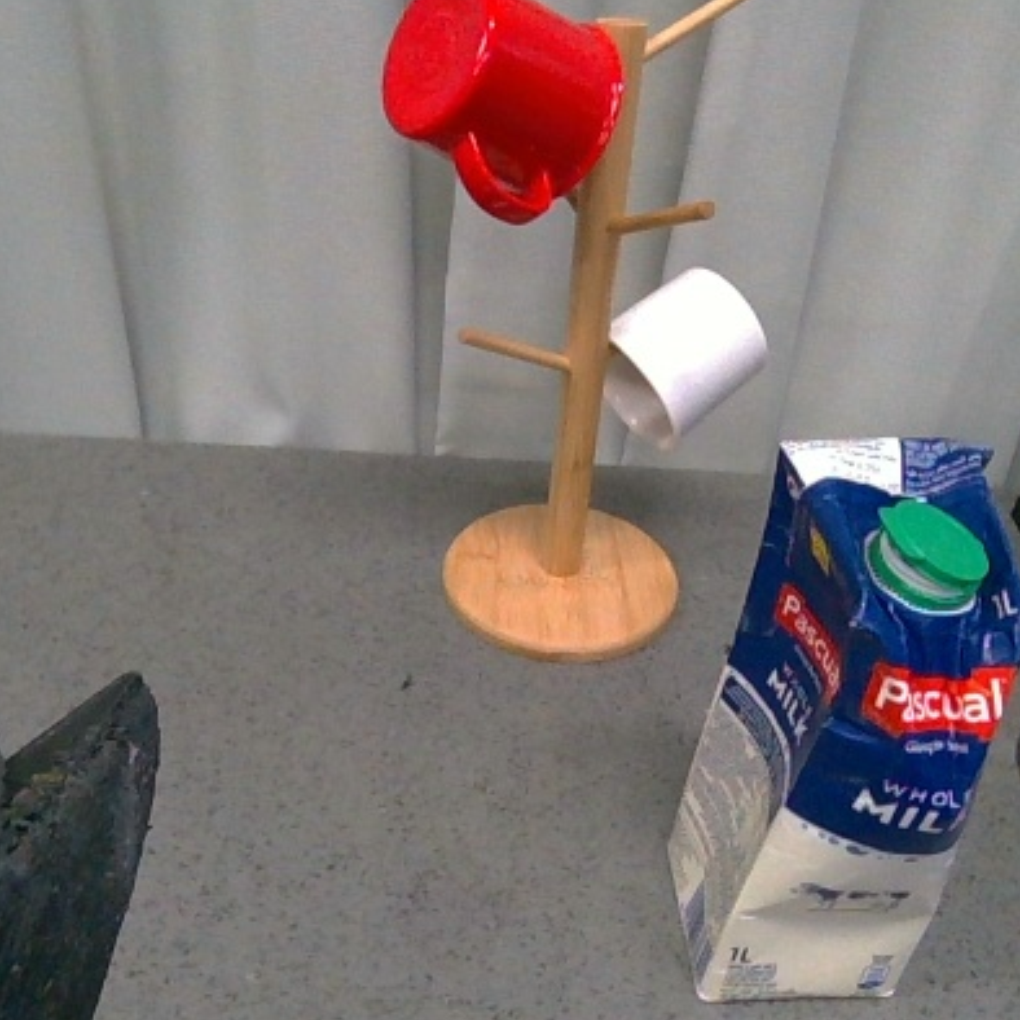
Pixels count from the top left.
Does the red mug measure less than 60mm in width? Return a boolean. False
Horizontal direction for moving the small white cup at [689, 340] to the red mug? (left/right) left
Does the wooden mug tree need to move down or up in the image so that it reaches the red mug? up
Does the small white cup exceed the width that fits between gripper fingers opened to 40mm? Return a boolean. True
